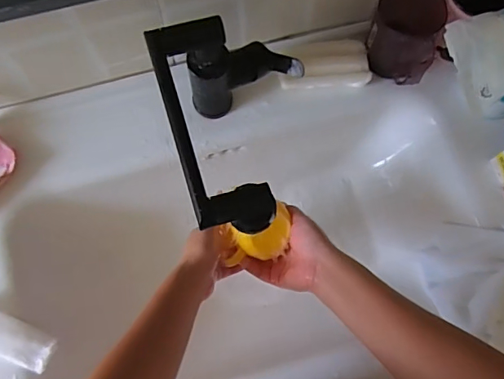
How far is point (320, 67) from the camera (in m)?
0.587
